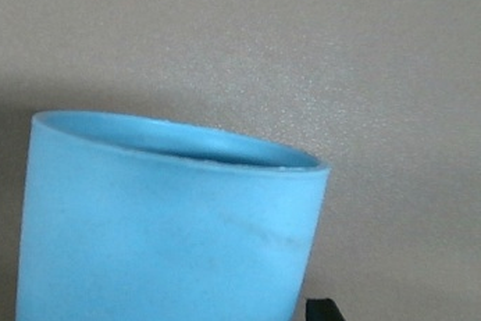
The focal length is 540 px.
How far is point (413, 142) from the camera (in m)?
0.189
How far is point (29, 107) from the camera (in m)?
0.178
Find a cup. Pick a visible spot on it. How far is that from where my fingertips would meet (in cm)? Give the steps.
Where the fingertips would meet: at (148, 310), depth ≈ 16.4 cm
Cup: at (167, 238), depth ≈ 10.7 cm
Ahead = object depth - fingertip depth = 10.7 - 16.4 = -5.7 cm
Right of the fingertips ≈ 0.8 cm
Down from the fingertips ≈ -3.5 cm
Straight-line distance = √(ahead² + right² + down²) = √((-5.7)² + 0.8² + (-3.5)²) = 6.7 cm
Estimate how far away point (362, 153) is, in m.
0.187
